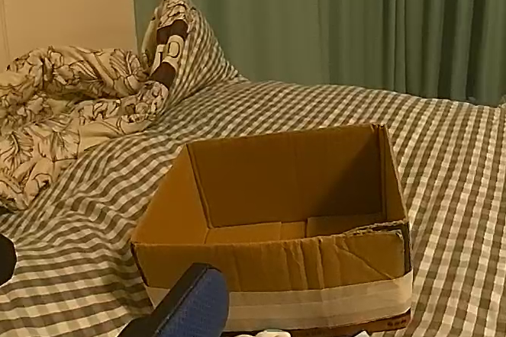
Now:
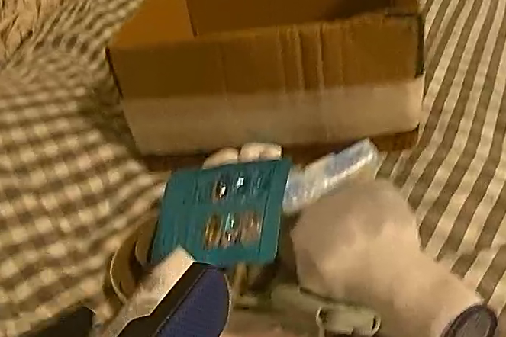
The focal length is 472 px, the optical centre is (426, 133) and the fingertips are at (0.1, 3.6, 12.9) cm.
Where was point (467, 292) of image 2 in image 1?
out of view
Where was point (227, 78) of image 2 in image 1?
[240, 279]
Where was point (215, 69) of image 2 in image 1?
[230, 270]
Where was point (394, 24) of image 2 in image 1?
[383, 234]
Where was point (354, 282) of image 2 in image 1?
out of view
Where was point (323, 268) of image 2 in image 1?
out of view
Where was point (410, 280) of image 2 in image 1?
out of view
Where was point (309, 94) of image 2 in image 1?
[312, 292]
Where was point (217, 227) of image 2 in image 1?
out of view
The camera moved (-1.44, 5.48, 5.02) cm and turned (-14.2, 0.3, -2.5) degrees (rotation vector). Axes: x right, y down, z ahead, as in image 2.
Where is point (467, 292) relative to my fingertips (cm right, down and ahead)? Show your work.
Same point in image 1: out of view, so can't triangulate
Estimated depth ≈ 19.1 cm
Right of the camera ≈ 1.7 cm
Down from the camera ≈ 6.7 cm
Offset = (right, down, depth) - fingertips = (1.7, 6.7, 19.1) - (0.1, 3.6, 12.9) = (1.6, 3.1, 6.2) cm
Between the fingers? no
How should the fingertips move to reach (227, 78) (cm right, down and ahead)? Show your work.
Same point in image 1: (240, 279)
Lens distortion: too large to triangulate
Estimated depth ≈ 27.8 cm
Right of the camera ≈ -12.6 cm
Down from the camera ≈ -3.5 cm
Offset = (right, down, depth) - fingertips = (-12.6, -3.5, 27.8) - (0.1, 3.6, 12.9) = (-12.7, -7.1, 14.9) cm
Between the fingers? no
